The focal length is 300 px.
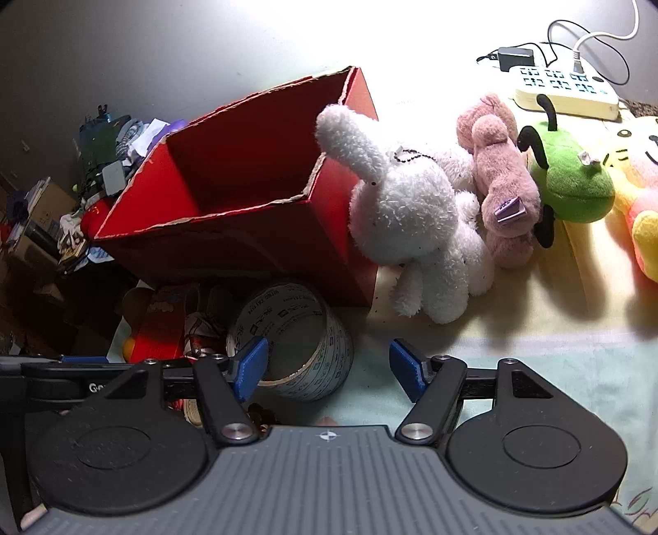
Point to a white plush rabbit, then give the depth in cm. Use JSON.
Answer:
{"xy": [407, 218], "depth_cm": 16.7}

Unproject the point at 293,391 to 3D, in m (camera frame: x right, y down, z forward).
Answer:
(-0.025, 0.087, 0.202)

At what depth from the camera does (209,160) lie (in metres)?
0.400

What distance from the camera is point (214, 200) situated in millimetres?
453

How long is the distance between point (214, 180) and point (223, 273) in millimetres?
237

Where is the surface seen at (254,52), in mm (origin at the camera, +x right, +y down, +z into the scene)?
(-185, -523, 601)

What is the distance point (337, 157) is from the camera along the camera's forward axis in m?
0.152

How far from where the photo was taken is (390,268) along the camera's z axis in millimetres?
273

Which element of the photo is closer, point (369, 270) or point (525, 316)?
point (525, 316)

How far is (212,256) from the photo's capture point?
23.6 cm

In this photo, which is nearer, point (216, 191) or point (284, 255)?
point (284, 255)

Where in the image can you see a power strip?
(568, 87)

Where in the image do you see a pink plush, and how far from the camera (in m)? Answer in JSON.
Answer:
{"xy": [502, 185], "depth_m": 0.175}

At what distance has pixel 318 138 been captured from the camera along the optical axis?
149 mm

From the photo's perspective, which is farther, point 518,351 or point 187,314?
point 187,314

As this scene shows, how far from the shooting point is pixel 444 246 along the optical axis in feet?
0.605

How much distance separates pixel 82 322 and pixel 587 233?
1608 millimetres

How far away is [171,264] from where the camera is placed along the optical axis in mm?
270

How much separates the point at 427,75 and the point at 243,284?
0.475 meters

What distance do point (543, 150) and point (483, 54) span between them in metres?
0.465

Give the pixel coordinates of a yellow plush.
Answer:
(642, 185)

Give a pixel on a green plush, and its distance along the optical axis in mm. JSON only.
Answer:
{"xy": [572, 181], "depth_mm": 150}
